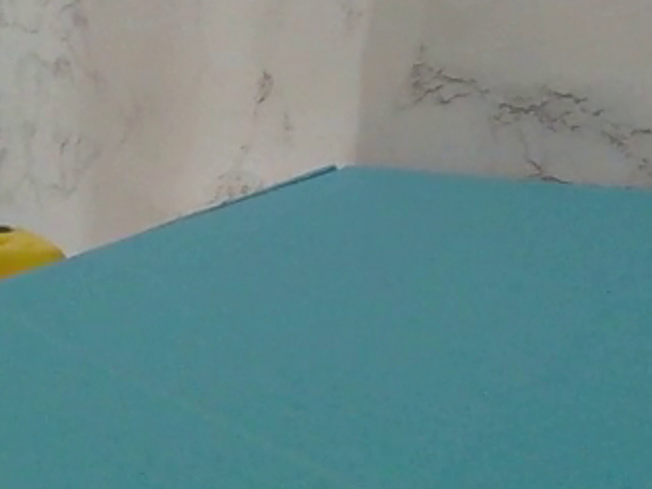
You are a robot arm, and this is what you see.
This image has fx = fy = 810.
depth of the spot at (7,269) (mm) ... 246
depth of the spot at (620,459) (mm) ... 97
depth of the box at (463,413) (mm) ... 115
